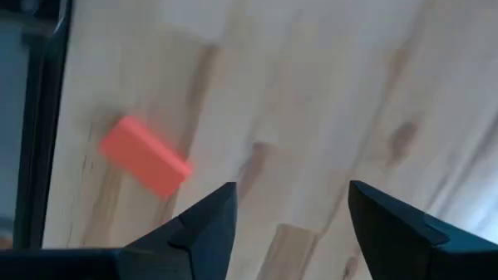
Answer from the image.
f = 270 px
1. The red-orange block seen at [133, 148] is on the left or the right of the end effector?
left
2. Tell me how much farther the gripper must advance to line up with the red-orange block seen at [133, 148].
around 3.1in
